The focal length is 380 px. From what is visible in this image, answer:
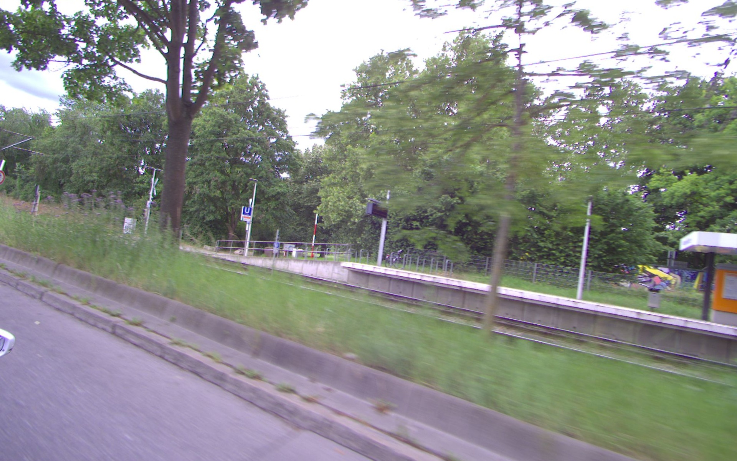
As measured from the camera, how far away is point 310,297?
18.1ft

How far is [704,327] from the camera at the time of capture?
11.6m

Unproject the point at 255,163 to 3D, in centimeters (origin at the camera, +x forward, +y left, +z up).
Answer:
(3585, 1087, 706)

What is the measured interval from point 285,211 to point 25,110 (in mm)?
41825

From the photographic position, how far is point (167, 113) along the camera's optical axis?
935 centimetres

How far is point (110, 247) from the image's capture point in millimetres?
6609

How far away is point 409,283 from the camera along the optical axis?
57.4ft

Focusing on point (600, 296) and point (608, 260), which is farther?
point (608, 260)

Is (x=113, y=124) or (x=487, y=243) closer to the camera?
(x=487, y=243)

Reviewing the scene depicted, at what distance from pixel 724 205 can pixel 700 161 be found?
26245 mm

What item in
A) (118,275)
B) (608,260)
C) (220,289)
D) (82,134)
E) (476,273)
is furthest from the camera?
(82,134)

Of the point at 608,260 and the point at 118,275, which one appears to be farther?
the point at 608,260

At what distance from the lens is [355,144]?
5.81 metres

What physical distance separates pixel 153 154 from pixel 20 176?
60.9 feet

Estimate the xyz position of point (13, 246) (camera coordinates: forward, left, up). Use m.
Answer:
(7.83, 7.38, -0.10)

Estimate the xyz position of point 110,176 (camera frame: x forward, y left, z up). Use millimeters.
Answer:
(37906, 25952, 6211)

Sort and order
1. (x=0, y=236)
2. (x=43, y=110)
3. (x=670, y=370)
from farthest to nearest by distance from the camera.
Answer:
(x=43, y=110)
(x=670, y=370)
(x=0, y=236)

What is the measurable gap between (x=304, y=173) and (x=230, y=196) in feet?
45.4

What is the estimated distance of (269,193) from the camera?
3364 cm

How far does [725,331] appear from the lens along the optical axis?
446 inches

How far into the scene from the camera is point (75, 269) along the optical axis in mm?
6382

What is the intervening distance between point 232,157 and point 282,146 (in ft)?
19.9

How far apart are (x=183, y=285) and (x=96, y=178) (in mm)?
42440
